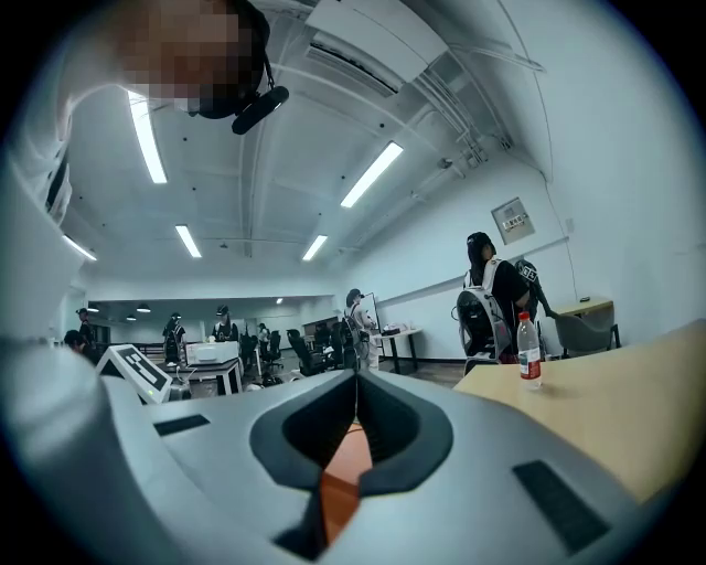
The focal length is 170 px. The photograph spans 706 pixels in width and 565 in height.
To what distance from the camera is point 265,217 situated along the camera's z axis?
317.4cm

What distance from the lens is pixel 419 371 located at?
2.62 m

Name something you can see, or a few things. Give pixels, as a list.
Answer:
- orange box (342, 486)

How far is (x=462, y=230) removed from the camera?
2.34 metres

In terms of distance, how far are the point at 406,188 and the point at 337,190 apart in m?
1.27

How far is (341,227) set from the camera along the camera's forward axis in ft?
12.72

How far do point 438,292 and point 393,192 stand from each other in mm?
2063

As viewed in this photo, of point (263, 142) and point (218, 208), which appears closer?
point (263, 142)

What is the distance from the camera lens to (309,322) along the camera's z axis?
526.2 cm

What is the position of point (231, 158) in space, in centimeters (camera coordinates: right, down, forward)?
(-189.8, -192.2, 179.4)

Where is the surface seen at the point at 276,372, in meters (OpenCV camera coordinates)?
(-2.109, 2.290, 3.838)

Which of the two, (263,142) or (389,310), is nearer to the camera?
(263,142)

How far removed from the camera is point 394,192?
9.557 ft

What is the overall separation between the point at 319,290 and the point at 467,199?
4.43 meters

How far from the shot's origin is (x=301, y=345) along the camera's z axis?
2530 mm

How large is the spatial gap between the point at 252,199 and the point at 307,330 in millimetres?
3816

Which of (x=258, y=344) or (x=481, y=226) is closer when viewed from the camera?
(x=481, y=226)

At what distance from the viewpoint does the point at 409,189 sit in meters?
2.66
